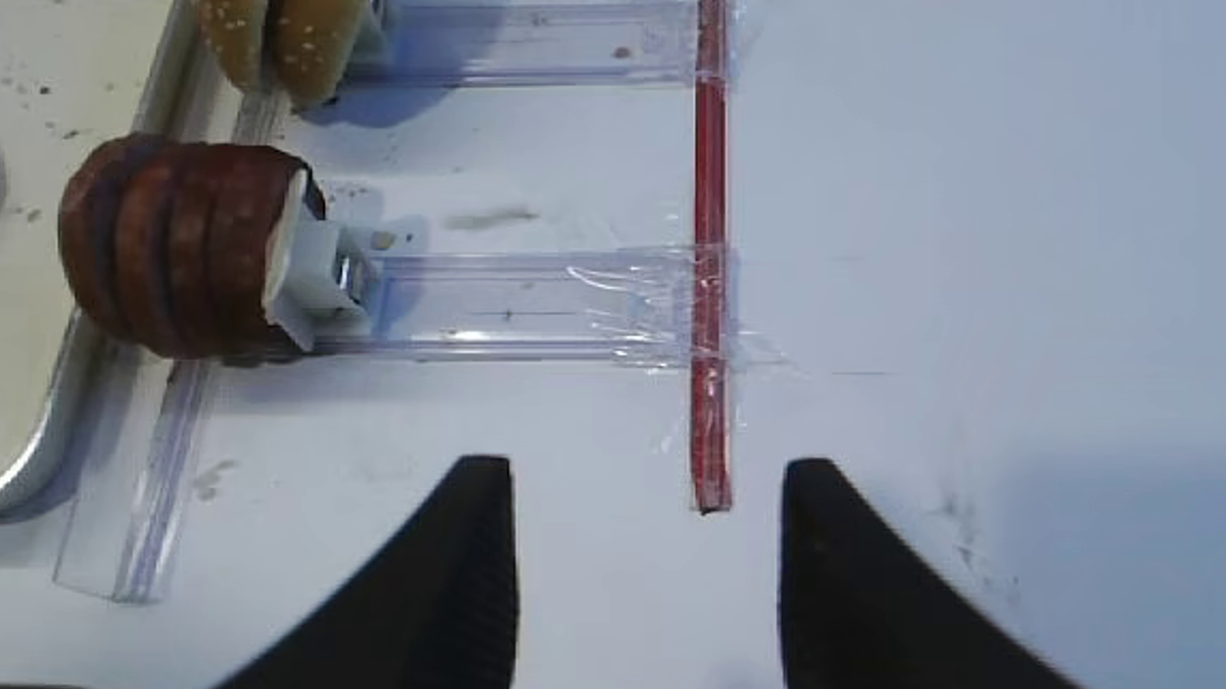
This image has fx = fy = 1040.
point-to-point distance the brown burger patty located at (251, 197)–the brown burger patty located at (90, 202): 40 mm
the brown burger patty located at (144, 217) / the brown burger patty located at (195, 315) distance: 30 mm
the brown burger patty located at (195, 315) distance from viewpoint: 297 mm
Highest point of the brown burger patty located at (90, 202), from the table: 74 mm
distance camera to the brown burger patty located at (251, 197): 300 mm
